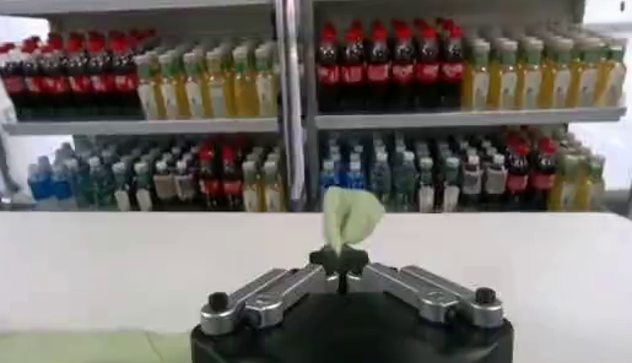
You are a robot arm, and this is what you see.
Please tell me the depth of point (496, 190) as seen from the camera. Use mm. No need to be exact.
1235 millimeters.
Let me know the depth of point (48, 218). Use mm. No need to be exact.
561 millimeters.
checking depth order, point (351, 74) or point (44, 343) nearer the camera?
Point (44, 343).
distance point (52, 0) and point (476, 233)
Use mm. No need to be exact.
1301 millimeters.
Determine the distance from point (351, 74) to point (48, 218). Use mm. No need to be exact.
854 millimeters.
